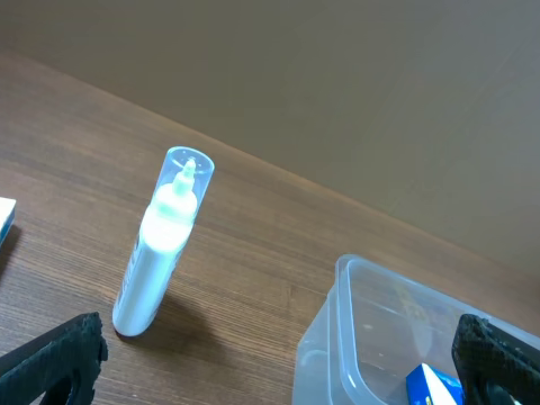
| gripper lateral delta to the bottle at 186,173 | left 5.7 centimeters |
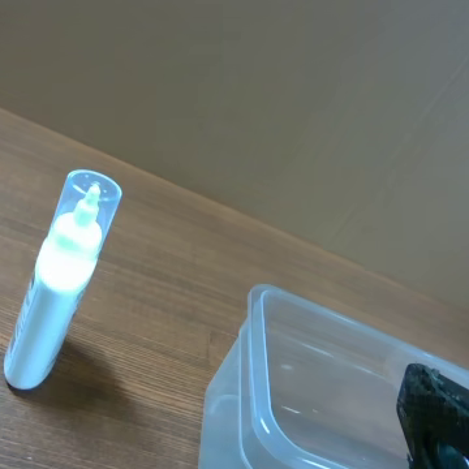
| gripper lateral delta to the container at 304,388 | right 7.9 centimeters |
